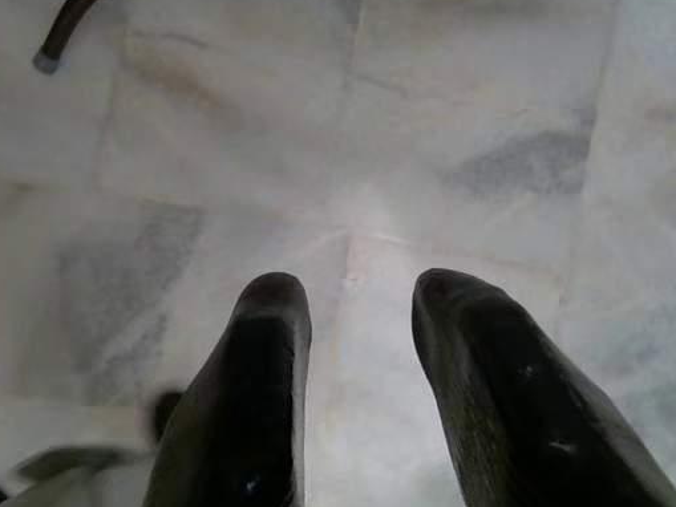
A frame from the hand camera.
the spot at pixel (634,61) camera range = 74.1 centimeters.
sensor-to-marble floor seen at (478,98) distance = 70.9 centimeters.
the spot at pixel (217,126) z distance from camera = 67.0 centimeters.
